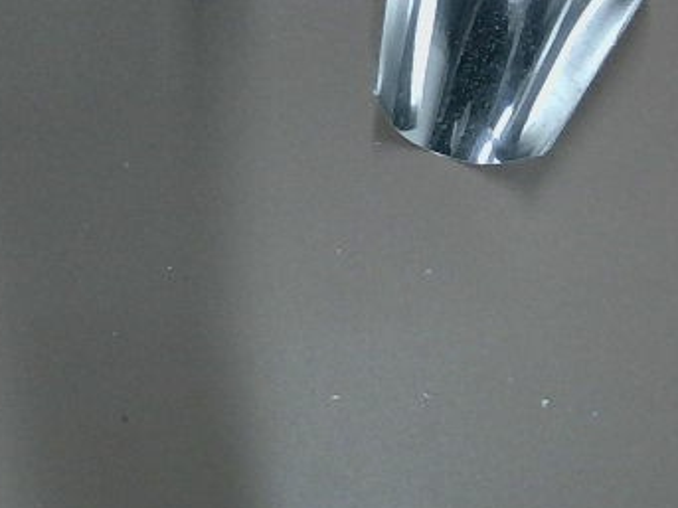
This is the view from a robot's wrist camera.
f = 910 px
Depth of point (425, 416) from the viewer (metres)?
around 0.37 m
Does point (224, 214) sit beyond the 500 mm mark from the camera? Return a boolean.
false
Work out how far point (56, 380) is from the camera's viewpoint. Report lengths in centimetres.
around 36 cm
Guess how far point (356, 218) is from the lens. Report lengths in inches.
around 14 in
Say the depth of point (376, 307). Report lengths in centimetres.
around 36 cm
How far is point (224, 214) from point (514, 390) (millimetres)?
around 134 mm
